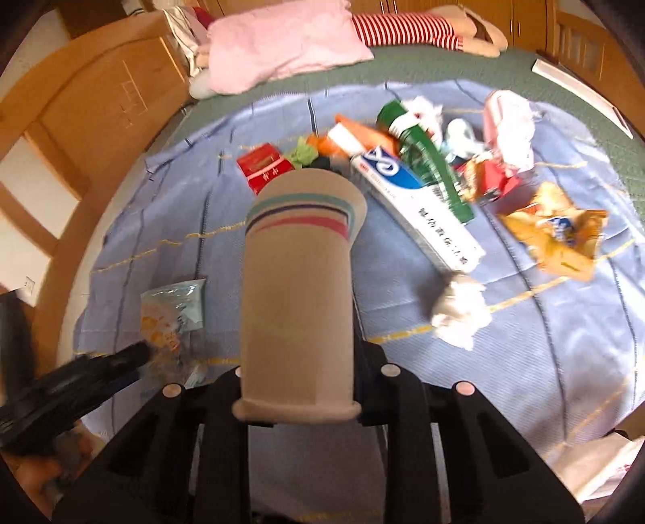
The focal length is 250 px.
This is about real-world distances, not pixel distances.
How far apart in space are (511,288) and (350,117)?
13.37 inches

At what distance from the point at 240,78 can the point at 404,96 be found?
489mm

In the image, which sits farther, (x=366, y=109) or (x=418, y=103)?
(x=366, y=109)

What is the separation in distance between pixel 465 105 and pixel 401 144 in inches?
10.43

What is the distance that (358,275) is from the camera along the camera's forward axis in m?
0.220

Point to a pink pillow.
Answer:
(281,44)

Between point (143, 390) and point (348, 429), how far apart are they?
0.227 meters

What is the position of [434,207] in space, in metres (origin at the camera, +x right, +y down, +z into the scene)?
(0.094, -0.045, 0.184)

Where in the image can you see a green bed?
(443,65)

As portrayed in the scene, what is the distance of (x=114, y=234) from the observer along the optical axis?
370 millimetres

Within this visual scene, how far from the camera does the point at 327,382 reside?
0.207 ft

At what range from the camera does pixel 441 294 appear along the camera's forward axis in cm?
19.2

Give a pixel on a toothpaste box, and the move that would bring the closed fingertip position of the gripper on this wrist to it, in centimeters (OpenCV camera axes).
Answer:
(419, 213), offset (7.9, -7.6, 5.7)

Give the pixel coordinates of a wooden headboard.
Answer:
(100, 108)

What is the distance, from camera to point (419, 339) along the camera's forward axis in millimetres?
178

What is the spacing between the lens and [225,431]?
1.96 inches

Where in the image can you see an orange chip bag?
(556,233)

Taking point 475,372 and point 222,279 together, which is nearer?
point 475,372

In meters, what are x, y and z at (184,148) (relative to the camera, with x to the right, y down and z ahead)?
(-0.300, -0.253, 0.451)

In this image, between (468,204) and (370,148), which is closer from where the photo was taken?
(468,204)

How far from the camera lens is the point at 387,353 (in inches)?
7.08

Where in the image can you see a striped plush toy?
(407, 28)

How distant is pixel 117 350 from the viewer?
0.235 m
